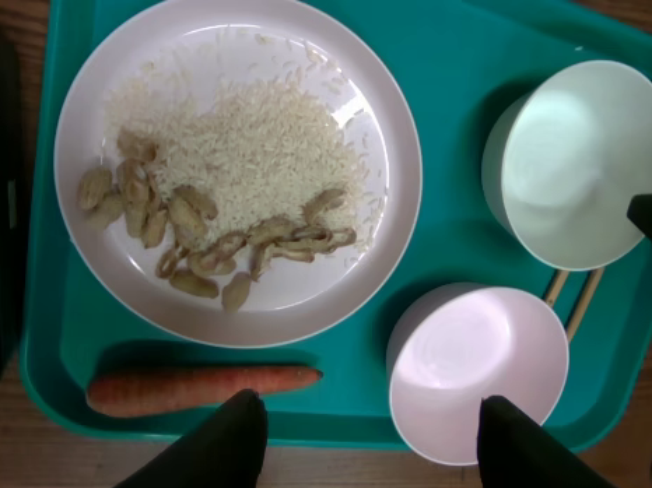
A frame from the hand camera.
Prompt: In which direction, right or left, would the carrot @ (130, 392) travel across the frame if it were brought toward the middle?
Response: Right.

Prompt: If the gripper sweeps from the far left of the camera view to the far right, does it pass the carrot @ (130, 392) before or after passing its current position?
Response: Before.

